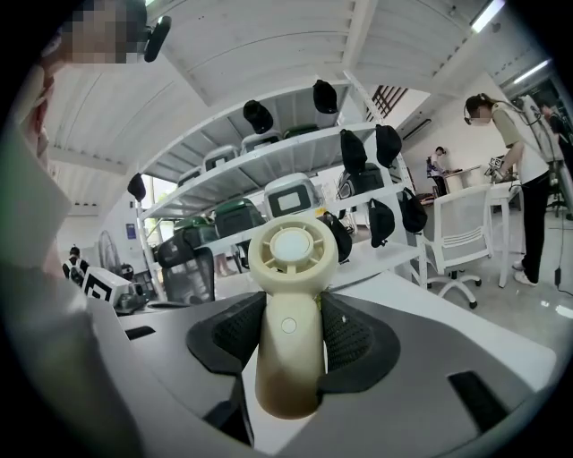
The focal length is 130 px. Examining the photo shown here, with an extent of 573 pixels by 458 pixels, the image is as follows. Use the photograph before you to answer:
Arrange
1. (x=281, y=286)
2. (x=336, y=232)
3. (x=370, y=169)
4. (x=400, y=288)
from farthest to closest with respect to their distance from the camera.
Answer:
(x=370, y=169)
(x=336, y=232)
(x=400, y=288)
(x=281, y=286)

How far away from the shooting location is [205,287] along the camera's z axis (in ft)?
1.868

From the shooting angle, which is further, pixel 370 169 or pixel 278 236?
pixel 370 169

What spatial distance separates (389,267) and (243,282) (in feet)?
3.524

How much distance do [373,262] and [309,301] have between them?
844 mm

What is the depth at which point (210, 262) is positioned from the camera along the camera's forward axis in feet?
1.944

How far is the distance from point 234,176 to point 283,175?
468mm

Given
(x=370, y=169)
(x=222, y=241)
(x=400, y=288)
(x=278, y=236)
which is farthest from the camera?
(x=370, y=169)

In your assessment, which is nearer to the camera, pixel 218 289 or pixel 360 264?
pixel 360 264

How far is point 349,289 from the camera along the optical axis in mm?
517

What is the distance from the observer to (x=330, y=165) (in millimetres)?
1261

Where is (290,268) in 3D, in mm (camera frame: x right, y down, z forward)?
(-1, 29, 94)

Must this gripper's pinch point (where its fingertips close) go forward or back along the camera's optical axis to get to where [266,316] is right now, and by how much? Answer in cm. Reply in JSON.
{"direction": "back", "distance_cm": 2.4}

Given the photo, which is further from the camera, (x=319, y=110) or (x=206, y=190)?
(x=206, y=190)

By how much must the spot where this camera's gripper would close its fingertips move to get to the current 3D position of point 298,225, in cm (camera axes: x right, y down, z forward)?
(1.2, -5.5, 0.7)

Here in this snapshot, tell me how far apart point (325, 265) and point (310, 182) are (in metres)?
0.743

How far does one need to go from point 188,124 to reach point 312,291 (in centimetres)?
203.3

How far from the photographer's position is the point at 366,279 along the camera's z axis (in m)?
0.696

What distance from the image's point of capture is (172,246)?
2.038ft

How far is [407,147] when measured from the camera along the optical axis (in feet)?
10.286

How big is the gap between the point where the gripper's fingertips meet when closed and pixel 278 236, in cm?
4.6

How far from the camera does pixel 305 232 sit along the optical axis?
0.108 meters

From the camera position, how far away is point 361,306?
0.067 m

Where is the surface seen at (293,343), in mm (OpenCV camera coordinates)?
(1, 72, 69)

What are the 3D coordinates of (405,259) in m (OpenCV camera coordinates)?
(0.699, 0.197, 0.682)

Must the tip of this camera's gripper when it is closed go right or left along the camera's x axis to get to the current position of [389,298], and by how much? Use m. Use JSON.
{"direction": "right", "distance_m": 0.338}

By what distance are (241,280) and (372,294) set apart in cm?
103.0
